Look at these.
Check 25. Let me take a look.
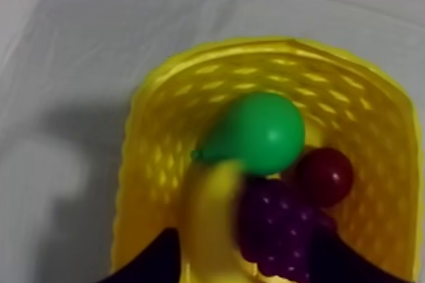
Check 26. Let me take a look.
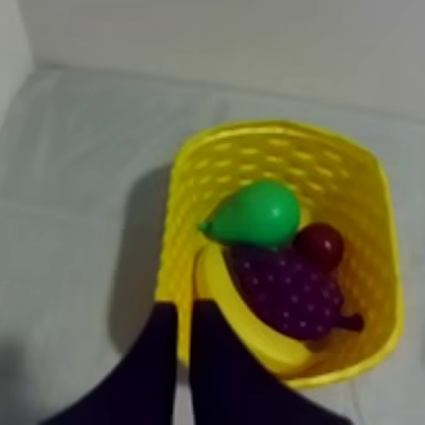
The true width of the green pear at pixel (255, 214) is 8.3 cm.
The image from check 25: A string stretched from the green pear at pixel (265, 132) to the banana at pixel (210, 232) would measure 9.1 cm.
